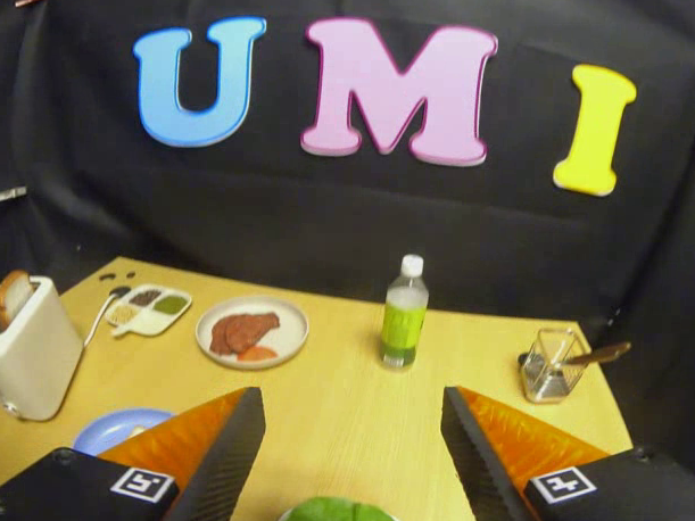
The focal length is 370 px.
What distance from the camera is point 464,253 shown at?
771 millimetres

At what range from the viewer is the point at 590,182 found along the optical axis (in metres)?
0.65

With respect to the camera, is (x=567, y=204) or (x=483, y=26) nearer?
(x=483, y=26)

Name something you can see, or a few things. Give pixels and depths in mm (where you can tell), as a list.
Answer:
- toaster (23, 356)
- bread slice (13, 295)
- wooden table (330, 393): 546 mm

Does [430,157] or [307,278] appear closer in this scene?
[430,157]

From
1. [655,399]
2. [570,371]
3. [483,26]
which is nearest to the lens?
[570,371]

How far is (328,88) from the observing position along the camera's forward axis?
2.101 feet

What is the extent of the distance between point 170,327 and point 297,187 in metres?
0.42

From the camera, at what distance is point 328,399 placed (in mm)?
532

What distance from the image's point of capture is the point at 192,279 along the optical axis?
0.86 m

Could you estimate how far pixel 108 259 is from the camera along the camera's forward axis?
1001mm

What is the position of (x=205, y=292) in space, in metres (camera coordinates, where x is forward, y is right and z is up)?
(0.804, -0.323, -0.086)

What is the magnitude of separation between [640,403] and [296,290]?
1004mm

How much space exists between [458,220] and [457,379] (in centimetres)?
36.6

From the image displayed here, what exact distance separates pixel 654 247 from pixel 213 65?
113.8 centimetres

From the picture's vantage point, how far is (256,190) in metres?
0.78

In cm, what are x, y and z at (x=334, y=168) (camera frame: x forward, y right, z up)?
(72.7, -2.6, 21.0)

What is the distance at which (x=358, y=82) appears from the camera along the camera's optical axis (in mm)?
625
